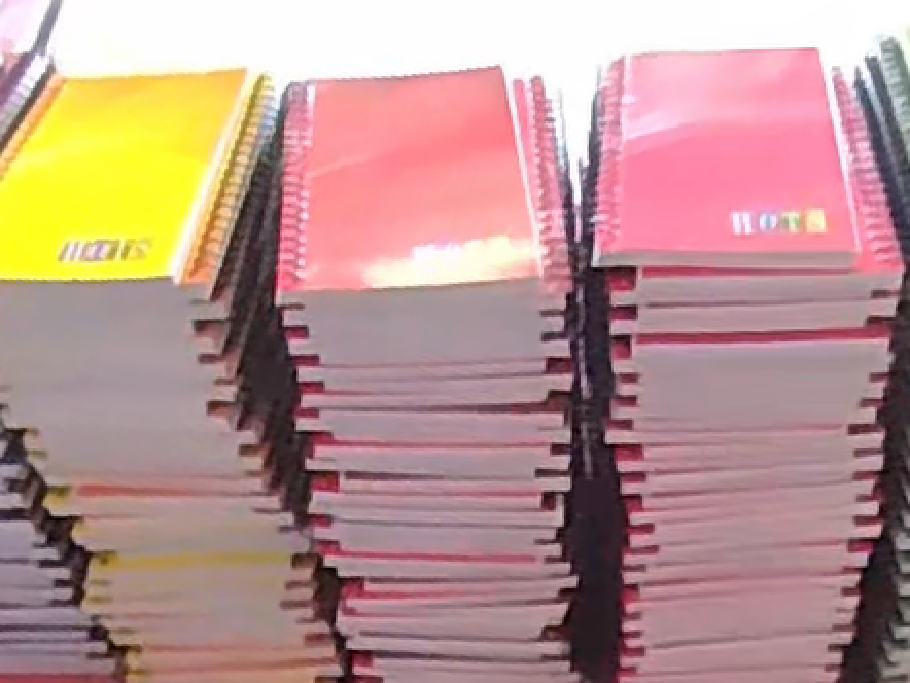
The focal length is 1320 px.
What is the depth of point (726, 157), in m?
0.452
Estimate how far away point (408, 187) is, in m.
0.447
